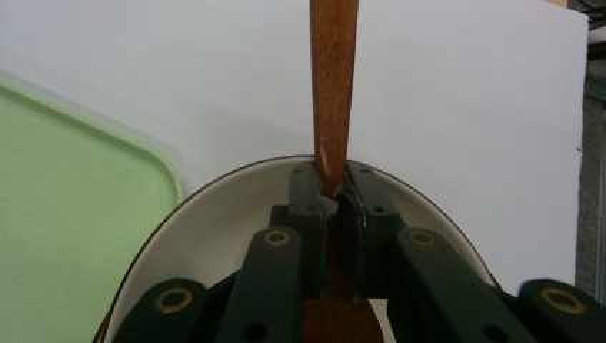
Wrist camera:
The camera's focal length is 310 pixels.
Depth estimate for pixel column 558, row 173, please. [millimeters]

191

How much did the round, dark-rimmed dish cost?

I can't tell its price from this photo.

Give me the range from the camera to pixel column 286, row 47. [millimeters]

209

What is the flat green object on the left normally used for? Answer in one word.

Carrying

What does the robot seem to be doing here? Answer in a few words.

Gripping a utensil at a bowl

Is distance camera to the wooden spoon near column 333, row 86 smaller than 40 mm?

nope

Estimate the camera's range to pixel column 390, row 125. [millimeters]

194

